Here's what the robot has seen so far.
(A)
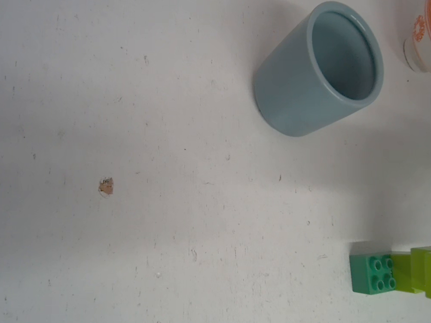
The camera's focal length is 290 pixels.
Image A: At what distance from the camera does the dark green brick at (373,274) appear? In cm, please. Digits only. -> 26
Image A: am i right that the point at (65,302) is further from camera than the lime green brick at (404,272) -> No
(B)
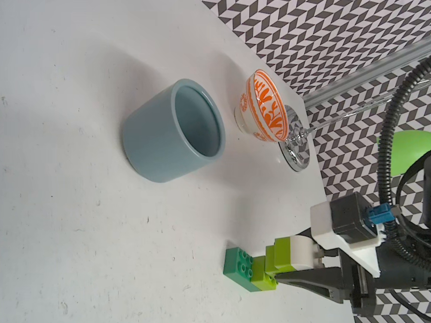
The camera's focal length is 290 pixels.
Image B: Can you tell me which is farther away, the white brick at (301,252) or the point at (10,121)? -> white brick at (301,252)
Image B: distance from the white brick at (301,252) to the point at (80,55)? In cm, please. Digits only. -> 30
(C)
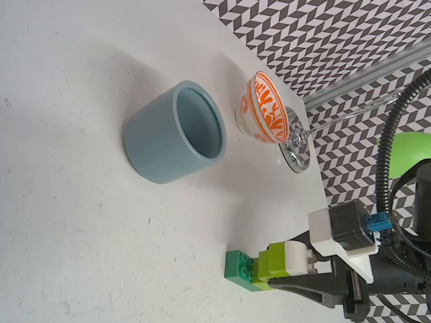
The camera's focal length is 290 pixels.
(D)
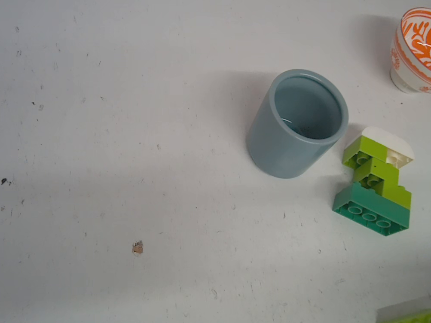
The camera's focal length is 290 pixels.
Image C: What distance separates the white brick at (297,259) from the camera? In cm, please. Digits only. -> 32
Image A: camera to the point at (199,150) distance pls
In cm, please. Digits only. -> 23
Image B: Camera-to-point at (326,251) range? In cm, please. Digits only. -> 31
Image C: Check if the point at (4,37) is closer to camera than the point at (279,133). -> Yes
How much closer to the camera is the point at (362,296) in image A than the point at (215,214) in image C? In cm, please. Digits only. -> 10
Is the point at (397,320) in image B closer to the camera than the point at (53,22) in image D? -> No
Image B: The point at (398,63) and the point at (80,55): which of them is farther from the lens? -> point at (398,63)
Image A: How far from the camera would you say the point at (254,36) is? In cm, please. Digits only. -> 28
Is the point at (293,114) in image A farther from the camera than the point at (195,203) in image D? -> No
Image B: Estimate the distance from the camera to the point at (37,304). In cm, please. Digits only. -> 18
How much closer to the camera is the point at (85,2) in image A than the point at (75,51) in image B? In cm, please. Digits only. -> 5
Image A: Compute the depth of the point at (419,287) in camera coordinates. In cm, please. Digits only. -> 25
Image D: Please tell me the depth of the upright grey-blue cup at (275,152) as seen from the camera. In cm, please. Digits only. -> 28
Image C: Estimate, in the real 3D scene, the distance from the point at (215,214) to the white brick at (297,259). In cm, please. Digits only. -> 11
